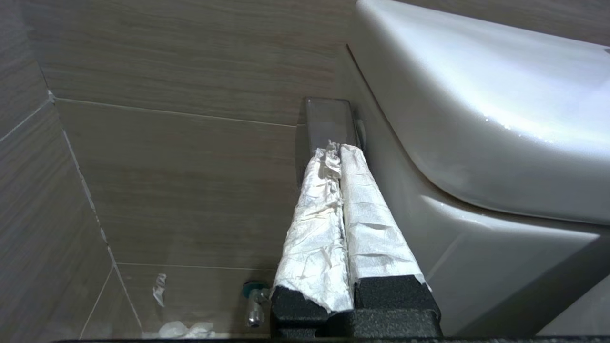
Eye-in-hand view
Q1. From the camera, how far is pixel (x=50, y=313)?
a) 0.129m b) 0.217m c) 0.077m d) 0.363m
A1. d)

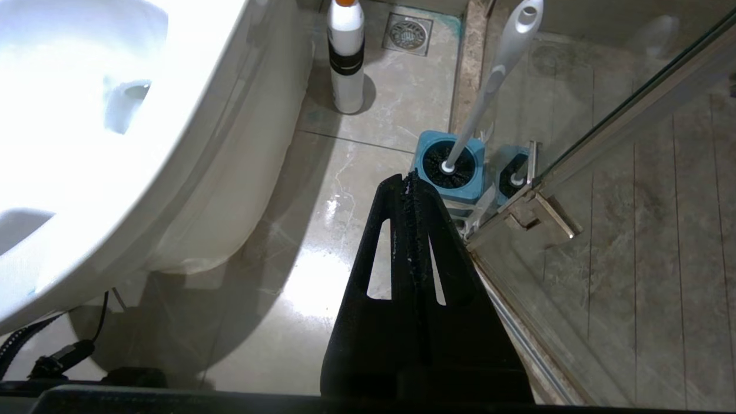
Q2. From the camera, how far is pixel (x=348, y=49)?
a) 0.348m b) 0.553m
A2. b)

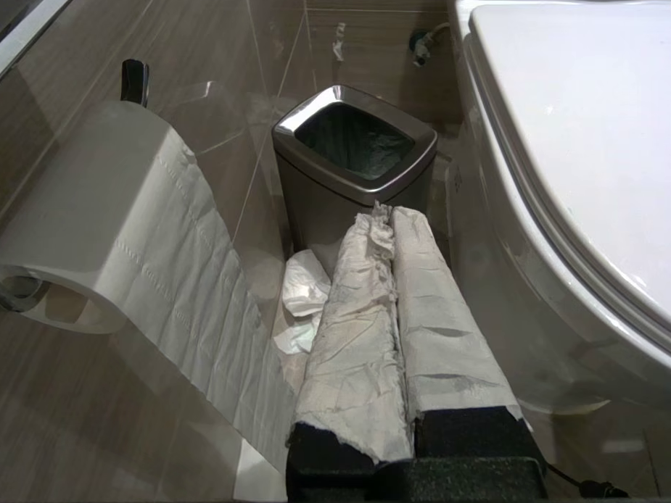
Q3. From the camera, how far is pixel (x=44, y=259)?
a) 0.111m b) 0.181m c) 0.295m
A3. b)

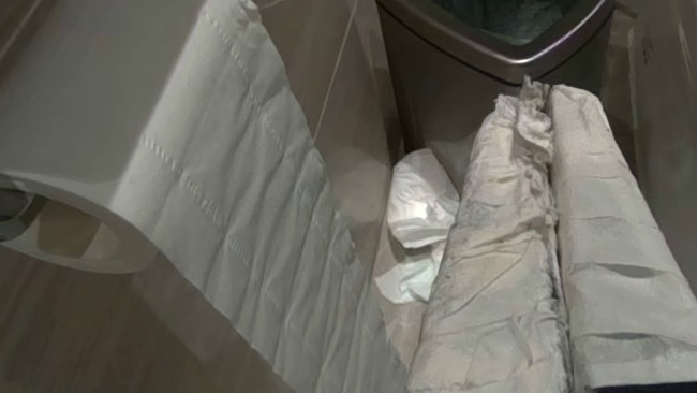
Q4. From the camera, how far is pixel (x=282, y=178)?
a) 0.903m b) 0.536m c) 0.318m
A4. c)

